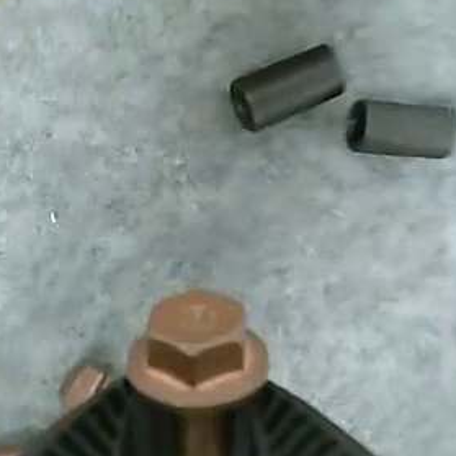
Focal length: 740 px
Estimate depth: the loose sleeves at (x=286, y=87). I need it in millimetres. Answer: Looks like 238 millimetres.
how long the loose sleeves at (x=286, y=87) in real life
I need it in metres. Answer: It's 0.038 metres long.
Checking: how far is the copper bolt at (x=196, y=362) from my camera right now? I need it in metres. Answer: Depth: 0.109 metres.
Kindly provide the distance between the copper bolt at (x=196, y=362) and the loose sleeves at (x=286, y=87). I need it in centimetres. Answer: Estimated: 14.9 centimetres.
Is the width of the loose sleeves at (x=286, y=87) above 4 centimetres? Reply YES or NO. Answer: NO.
